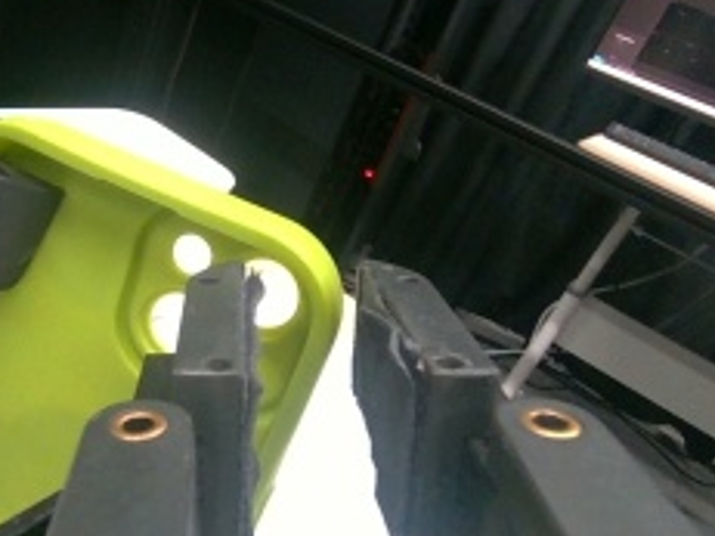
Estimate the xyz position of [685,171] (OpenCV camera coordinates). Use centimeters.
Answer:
(62.2, -18.5, 142.1)

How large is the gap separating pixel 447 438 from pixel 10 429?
100 mm

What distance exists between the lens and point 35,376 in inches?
5.10

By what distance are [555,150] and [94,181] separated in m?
1.077

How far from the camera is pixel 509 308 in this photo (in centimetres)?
223.4

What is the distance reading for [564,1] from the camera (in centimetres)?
194.0

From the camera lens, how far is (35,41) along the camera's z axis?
1.161 m

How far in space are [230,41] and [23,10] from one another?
534 millimetres

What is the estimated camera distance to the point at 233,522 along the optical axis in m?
0.074

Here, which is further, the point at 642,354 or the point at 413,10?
the point at 642,354

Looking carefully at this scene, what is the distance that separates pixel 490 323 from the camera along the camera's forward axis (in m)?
2.271

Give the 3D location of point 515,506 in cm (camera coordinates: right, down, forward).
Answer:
(1.4, 2.2, 6.5)

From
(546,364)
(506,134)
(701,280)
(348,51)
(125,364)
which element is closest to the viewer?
(125,364)

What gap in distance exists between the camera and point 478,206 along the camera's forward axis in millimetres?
2174

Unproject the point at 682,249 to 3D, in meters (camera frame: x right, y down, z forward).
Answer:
(0.808, -0.046, 1.861)

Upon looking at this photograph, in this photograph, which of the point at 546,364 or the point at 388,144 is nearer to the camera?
the point at 388,144

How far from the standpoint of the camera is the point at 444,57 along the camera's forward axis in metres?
1.547

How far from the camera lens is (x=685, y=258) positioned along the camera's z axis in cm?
187.1

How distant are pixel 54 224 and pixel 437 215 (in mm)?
2133

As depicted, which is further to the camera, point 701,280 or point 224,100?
point 701,280

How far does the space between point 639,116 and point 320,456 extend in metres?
1.768

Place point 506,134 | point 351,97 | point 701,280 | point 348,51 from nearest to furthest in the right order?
point 506,134 → point 348,51 → point 351,97 → point 701,280

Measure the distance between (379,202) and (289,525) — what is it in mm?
1351
